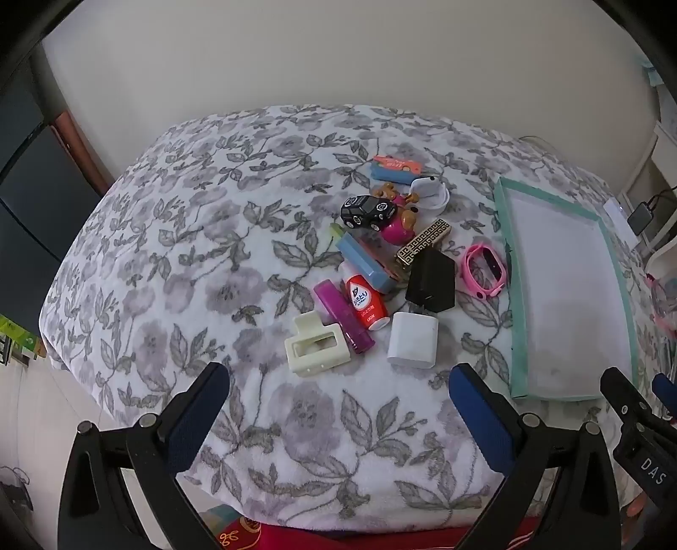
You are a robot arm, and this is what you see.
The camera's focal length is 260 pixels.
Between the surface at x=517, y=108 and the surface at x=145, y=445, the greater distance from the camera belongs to the surface at x=517, y=108.
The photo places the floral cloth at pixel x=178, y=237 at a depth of 323 mm.
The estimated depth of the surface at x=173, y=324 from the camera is 260 mm.
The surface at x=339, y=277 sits 273 mm from the camera.
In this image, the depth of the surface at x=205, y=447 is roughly 195 mm.
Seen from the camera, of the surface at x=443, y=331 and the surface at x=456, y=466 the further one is the surface at x=443, y=331.
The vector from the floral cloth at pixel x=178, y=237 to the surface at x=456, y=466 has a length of 438 mm.
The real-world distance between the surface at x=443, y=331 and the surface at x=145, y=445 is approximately 246 mm.
